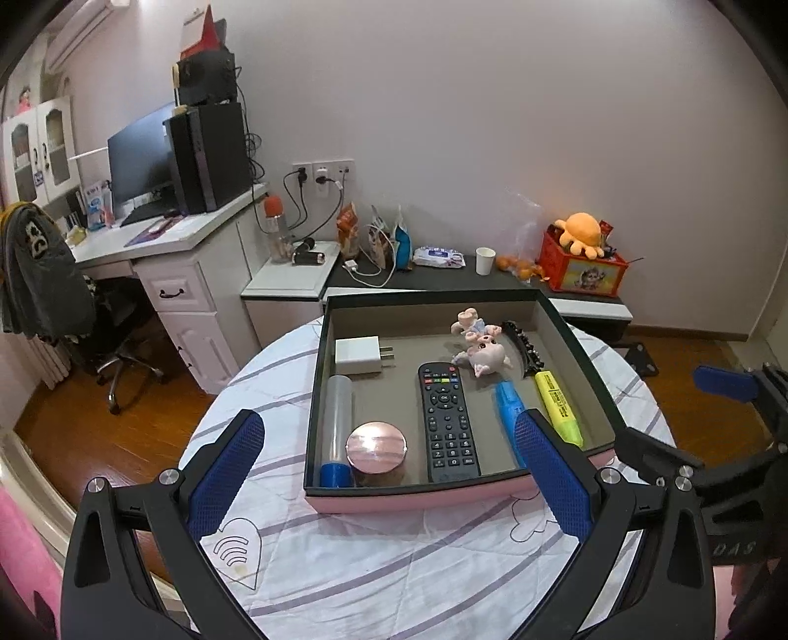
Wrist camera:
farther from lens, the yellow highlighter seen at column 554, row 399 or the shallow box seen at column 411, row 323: the shallow box
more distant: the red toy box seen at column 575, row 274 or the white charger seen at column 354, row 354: the red toy box
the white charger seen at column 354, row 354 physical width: 1.6 in
